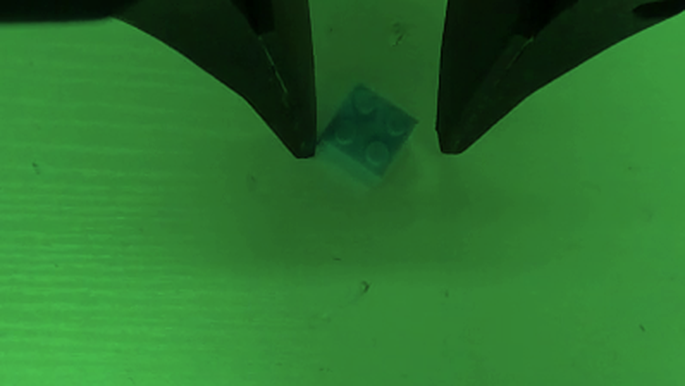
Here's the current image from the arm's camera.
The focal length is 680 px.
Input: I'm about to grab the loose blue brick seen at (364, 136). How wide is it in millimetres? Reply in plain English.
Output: The loose blue brick seen at (364, 136) is roughly 16 mm across.
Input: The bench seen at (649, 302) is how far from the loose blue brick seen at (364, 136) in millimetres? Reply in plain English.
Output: From the loose blue brick seen at (364, 136) to the bench seen at (649, 302) it is 79 mm.
